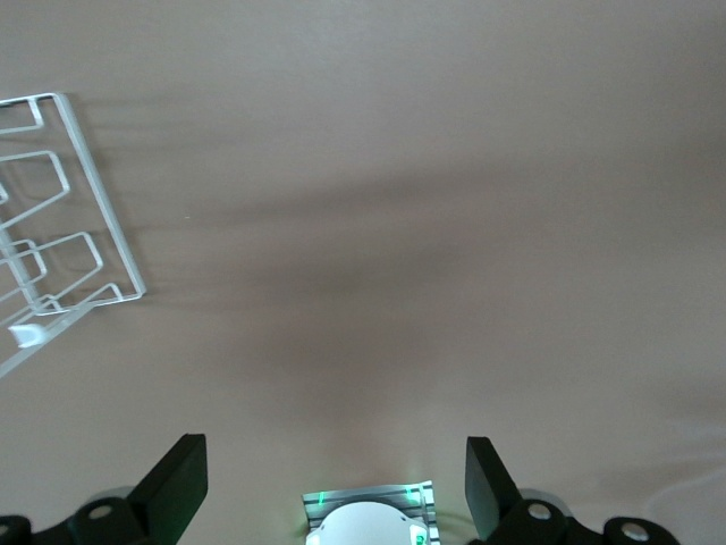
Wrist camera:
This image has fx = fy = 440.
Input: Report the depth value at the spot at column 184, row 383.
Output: 578 mm.
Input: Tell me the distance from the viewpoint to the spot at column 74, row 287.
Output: 513 mm.
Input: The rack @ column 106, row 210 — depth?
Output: 483 mm.
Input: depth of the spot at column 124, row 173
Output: 470 mm.
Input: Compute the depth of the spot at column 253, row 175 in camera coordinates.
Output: 473 mm.
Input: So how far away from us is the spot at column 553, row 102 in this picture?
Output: 446 mm.
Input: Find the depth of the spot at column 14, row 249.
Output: 496 mm.
